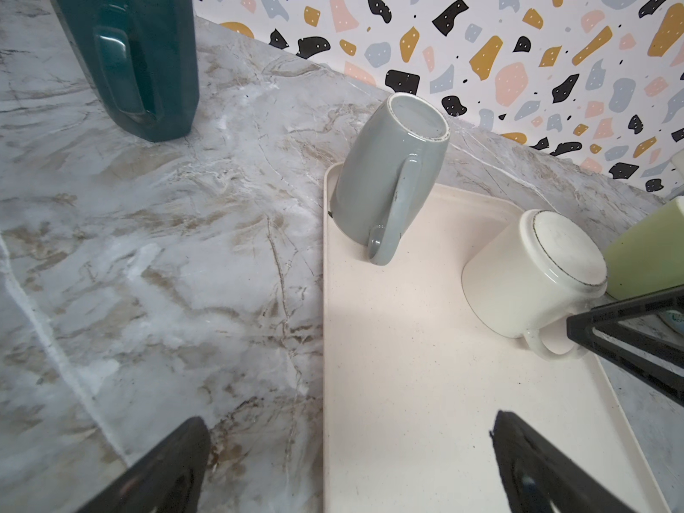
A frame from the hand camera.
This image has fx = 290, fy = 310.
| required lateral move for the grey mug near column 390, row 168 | right |
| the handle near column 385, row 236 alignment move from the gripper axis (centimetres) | right by 2.4, then up by 1.1 |
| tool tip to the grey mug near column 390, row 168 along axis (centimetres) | 15.3 |
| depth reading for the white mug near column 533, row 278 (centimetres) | 21.4 |
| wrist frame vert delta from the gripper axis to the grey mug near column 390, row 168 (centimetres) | up by 5.4 |
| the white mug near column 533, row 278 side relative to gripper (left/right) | right |
